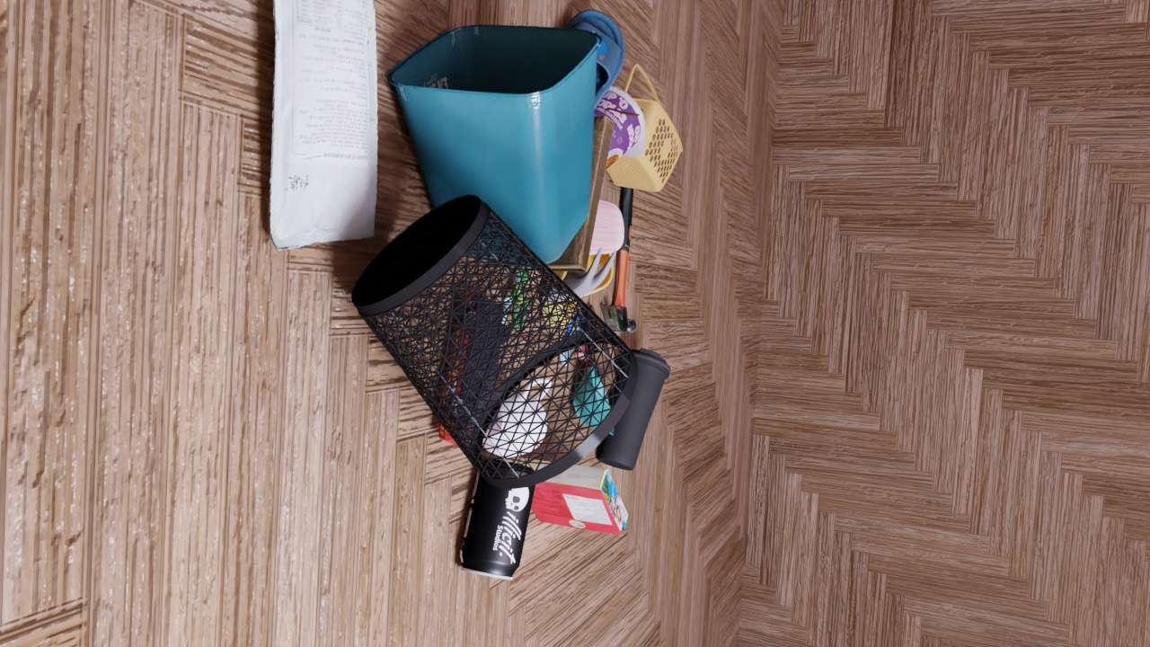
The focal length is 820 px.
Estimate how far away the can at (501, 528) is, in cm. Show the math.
Opposite edges: (504, 487), (486, 575)
Physical span across the view ≈ 11.9 cm
Span in pixels = √((504 - 486)² + (575 - 487)²) = 90 px
Distance from the camera = focal length × physical span / span in pixels = 820 × 11.9 / 90 = 108.4 cm
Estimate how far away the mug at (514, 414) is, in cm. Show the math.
Opposite edges: (549, 377), (504, 458)
Physical span across the view ≈ 12.2 cm
Span in pixels = √((549 - 504)² + (458 - 377)²) = 93 px
Distance from the camera = focal length × physical span / span in pixels = 820 × 12.2 / 93 = 107.6 cm
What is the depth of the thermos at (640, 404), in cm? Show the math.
Opposite edges: (655, 352), (612, 466)
Physical span across the view ≈ 23.2 cm
Span in pixels = √((655 - 612)² + (466 - 352)²) = 122 px
Distance from the camera = focal length × physical span / span in pixels = 820 × 23.2 / 122 = 155.9 cm
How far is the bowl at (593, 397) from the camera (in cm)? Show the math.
Opposite edges: (590, 367), (595, 428)
Physical span across the view ≈ 10.4 cm
Span in pixels = √((595 - 590)² + (428 - 367)²) = 61 px
Distance from the camera = focal length × physical span / span in pixels = 820 × 10.4 / 61 = 139.8 cm
